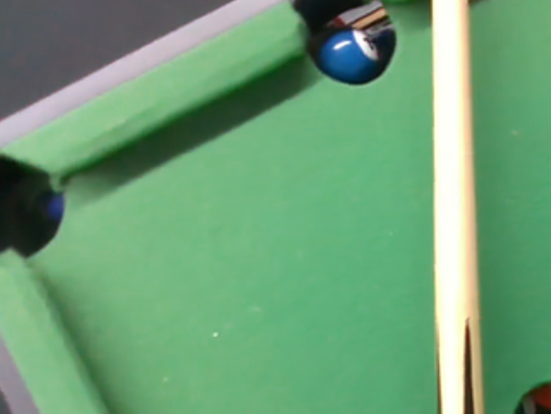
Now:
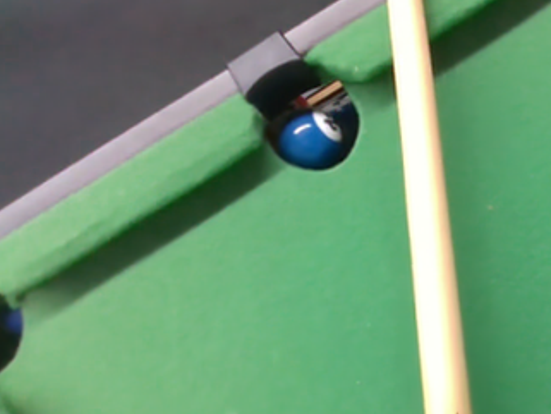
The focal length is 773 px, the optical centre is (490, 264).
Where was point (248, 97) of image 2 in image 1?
[294, 5]
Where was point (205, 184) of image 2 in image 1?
[246, 88]
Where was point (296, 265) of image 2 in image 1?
[326, 171]
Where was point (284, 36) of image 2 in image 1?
out of view
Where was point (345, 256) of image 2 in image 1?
[373, 167]
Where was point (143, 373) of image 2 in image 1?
[174, 262]
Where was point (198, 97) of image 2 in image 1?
[247, 1]
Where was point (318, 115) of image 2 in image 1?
[358, 33]
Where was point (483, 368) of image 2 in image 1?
[496, 284]
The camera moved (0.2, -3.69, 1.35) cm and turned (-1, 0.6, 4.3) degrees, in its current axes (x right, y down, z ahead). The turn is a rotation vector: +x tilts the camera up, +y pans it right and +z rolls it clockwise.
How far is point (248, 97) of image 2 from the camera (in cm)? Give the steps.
Same point in image 1: (294, 5)
Lens distortion: small
Corrected for the turn = (294, 5) rotated by (1, -0.6, -4.3) degrees = (265, 5)
Parallax in y = 5 - 97 = -92 px
Pixels from centre = 5 - 264 = -259 px
Depth = (focal length × move down - pixels from centre × move ahead) / parallax = (773 × (-3.69) - (-259) × 1.35) / (-92) = (-2852.37 - (-349.65)) / (-92) = -2502.72 / (-92) = 27.2 cm
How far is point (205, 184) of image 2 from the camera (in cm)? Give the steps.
Same point in image 1: (246, 88)
Lens distortion: small
Corrected for the turn = (246, 88) rotated by (1, -0.6, -4.3) degrees = (223, 92)
Parallax in y = 92 - 184 = -92 px
Pixels from centre = 92 - 264 = -172 px
Depth = (focal length × move down - pixels from centre × move ahead) / parallax = (773 × (-3.69) - (-172) × 1.35) / (-92) = (-2852.37 - (-232.2)) / (-92) = -2620.17 / (-92) = 28.5 cm
